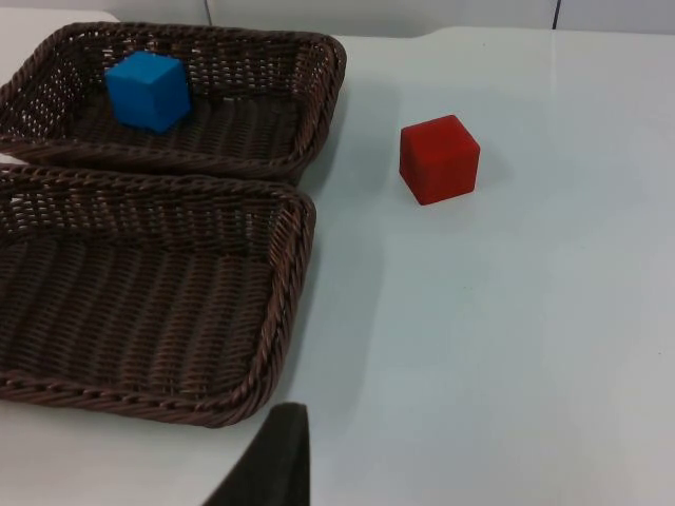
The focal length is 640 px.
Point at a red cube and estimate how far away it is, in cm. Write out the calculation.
Position in the image: (439, 150)
Endpoints: (399, 170), (479, 149)
Size in the image = sqrt((479 - 399)**2 + (170 - 149)**2) = 83 px
Real size ~ 7.3 cm
Depth = focal length * real size / size in the image = 640 * 7.3 / 83 = 56.3 cm
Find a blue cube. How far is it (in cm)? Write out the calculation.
Position in the image: (149, 90)
Endpoints: (140, 52), (157, 131)
Size in the image = sqrt((157 - 140)**2 + (131 - 52)**2) = 81 px
Real size ~ 7.4 cm
Depth = focal length * real size / size in the image = 640 * 7.4 / 81 = 58.5 cm
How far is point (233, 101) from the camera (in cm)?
62.4
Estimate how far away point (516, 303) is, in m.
0.470
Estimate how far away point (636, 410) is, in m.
0.410
